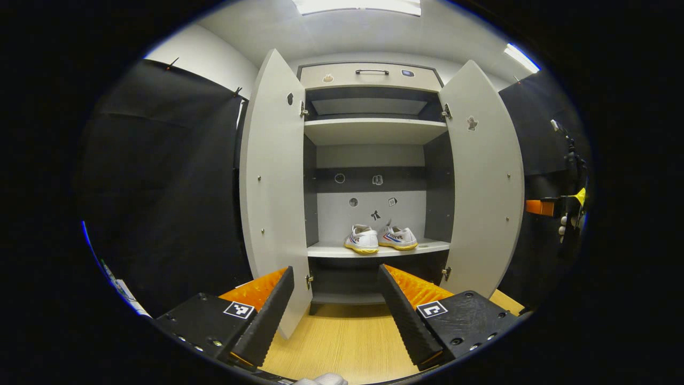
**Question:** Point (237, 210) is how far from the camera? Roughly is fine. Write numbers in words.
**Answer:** ninety-eight centimetres

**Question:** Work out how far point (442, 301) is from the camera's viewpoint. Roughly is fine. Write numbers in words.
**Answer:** seven centimetres

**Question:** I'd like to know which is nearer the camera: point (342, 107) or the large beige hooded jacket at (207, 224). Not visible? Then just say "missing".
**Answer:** missing

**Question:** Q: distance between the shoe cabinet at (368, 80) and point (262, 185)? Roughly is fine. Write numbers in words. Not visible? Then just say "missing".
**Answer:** fifty-one centimetres

